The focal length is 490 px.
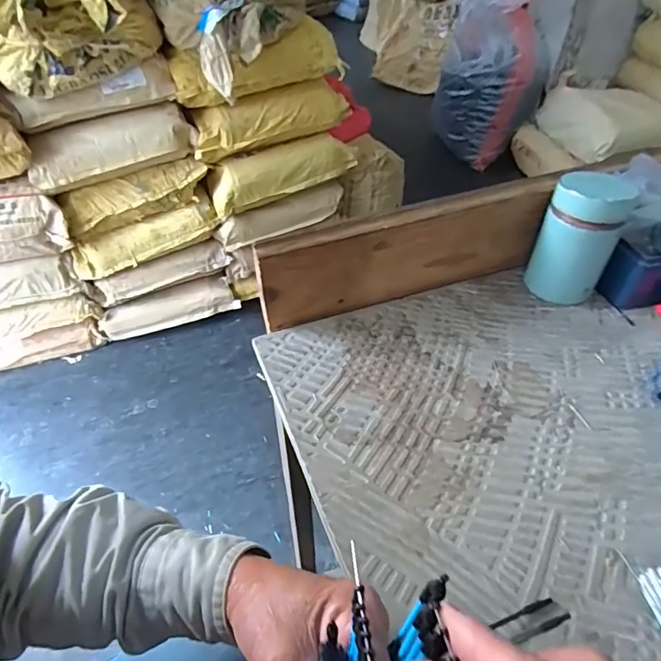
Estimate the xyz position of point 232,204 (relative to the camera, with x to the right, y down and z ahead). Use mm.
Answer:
(-269, -344, 1310)

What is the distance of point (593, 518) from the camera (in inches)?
14.03

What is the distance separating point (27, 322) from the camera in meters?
1.291

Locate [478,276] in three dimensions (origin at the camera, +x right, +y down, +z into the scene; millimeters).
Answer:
(157, -58, 542)

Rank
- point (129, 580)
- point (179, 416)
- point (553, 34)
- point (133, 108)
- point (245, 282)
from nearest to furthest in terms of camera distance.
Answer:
point (129, 580), point (133, 108), point (179, 416), point (245, 282), point (553, 34)

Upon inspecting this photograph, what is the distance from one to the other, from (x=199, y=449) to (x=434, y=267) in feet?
3.010

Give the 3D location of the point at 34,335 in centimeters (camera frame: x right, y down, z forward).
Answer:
(-84.0, 1.3, 132.5)

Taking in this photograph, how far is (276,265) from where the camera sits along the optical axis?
1.393ft

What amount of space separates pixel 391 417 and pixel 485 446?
0.245 ft

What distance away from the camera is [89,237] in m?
1.244

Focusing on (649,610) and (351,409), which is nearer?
(649,610)

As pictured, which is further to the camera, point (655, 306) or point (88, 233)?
point (88, 233)

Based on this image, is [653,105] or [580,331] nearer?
[580,331]

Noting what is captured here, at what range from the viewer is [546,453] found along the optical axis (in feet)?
1.288

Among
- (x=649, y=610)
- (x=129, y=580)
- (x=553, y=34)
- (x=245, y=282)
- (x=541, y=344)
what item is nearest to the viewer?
(x=129, y=580)

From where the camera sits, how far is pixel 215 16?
0.997m

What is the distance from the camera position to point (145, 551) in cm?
28.7

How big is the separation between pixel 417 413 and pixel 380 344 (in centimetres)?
8.1

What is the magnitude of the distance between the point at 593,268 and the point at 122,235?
115.2cm

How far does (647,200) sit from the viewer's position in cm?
47.4

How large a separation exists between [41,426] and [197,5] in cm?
109.3

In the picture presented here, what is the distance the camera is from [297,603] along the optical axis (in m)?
0.240

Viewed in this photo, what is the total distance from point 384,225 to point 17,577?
372 millimetres
